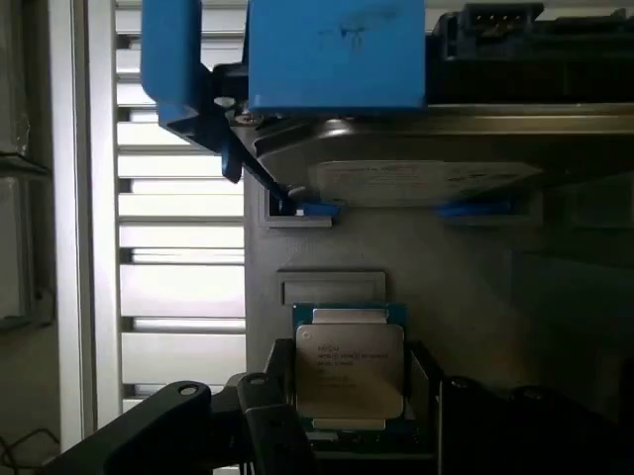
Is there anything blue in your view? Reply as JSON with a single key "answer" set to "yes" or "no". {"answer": "yes"}
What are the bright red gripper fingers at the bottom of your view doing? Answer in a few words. They're black, not red, and holding a chip.
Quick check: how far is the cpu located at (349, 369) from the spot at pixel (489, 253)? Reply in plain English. Just about 11.6 cm.
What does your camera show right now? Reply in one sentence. A black gripper holds a square processor chip over a grey surface, with a metal drive and blue parts above it and a bright slatted panel to the left.
